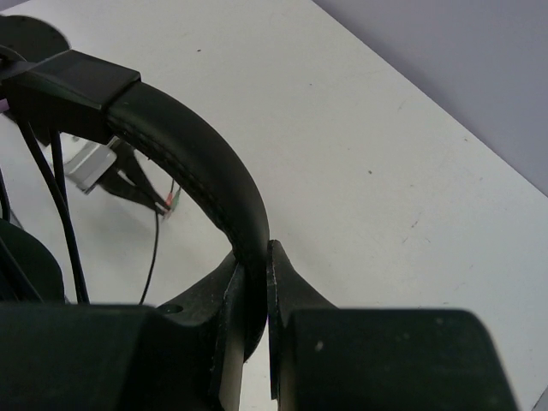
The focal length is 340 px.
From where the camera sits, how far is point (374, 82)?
2.140 ft

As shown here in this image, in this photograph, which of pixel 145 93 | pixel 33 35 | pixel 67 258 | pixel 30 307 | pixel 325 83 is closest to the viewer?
pixel 30 307

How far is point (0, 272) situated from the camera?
149 mm

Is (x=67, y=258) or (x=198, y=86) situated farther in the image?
(x=198, y=86)

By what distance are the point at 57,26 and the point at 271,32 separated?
0.419 metres

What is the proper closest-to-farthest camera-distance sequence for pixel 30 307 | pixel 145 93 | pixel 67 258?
pixel 30 307, pixel 145 93, pixel 67 258

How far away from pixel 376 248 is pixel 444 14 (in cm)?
40.2

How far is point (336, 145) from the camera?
0.588 meters

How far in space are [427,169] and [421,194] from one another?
0.180ft

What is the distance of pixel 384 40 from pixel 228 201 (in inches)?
27.55

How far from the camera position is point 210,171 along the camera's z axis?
0.091 m

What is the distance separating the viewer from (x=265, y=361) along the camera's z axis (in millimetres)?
441

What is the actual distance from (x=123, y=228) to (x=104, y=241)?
0.031 metres

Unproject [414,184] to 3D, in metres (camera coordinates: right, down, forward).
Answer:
(0.240, -0.044, 0.569)

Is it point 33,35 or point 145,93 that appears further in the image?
point 33,35

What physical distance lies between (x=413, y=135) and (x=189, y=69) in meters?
0.433

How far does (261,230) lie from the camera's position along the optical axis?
0.107m

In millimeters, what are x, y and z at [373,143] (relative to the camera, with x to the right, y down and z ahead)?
(177, -119, 595)

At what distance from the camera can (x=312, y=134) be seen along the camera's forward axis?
0.593 m

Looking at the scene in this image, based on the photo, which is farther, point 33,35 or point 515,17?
point 515,17

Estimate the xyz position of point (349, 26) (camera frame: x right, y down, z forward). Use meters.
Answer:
(0.161, -0.394, 0.710)

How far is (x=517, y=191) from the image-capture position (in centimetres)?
58.0

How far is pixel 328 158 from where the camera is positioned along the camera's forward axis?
576 mm
